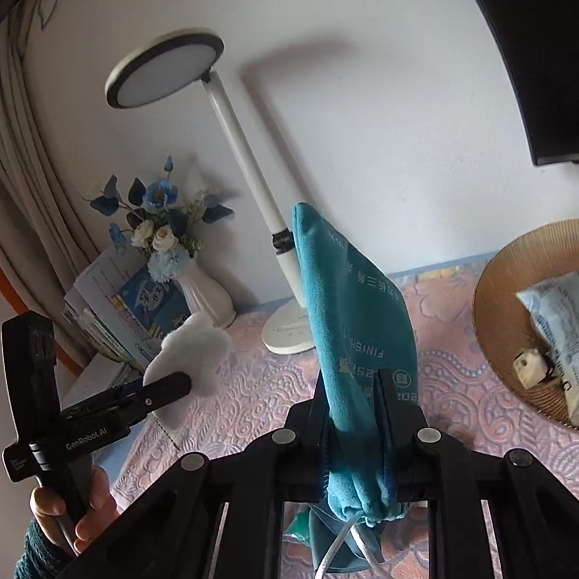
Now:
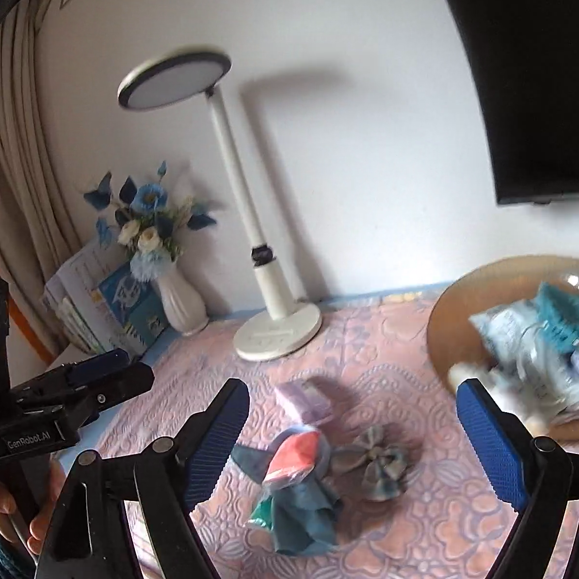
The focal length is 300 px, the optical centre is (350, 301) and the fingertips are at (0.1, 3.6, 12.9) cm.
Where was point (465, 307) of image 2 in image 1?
[512, 282]
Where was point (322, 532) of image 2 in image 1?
[364, 546]
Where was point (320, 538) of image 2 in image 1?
[362, 553]
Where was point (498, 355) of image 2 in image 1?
[553, 335]
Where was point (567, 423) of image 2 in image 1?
out of view
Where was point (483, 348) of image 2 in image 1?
[535, 329]
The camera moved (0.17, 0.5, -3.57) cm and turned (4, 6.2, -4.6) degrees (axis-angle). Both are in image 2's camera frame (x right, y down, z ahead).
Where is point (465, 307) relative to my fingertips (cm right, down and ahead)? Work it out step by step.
In image 1: (512, 282)
Lens distortion: too large to triangulate
Estimated depth ≈ 34.3 cm
Right of the camera ≈ 13.9 cm
Down from the camera ≈ 0.6 cm
Offset = (right, down, depth) − fingertips = (13.9, 0.6, 34.3) − (0.1, 3.6, 12.9) = (13.8, -3.0, 21.4) cm
Between the fingers? no
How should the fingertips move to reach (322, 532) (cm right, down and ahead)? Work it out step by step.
In image 1: (364, 546)
Lens distortion: too large to triangulate
Estimated depth ≈ 17.8 cm
Right of the camera ≈ -2.1 cm
Down from the camera ≈ 17.6 cm
Offset = (right, down, depth) − fingertips = (-2.1, 17.6, 17.8) − (0.1, 3.6, 12.9) = (-2.2, 14.0, 4.9) cm
Between the fingers? no
